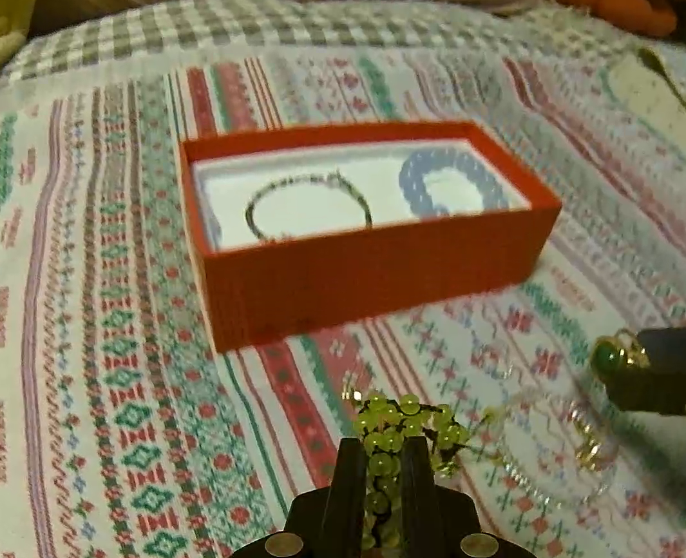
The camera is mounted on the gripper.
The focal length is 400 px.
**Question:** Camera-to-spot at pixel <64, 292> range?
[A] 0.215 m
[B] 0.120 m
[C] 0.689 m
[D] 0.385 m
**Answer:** A

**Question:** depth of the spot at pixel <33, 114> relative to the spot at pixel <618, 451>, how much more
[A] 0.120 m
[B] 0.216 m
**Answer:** A

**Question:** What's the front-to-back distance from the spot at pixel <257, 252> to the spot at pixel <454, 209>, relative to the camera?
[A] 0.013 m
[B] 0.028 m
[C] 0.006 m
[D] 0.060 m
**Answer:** D

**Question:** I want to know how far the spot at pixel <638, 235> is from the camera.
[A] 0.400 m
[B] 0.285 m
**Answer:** B

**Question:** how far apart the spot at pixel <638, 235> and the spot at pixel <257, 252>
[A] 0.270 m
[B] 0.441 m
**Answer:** A

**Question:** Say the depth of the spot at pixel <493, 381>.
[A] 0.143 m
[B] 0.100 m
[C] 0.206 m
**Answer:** C

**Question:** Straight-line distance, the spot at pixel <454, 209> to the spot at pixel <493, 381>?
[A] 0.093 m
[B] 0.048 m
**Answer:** A

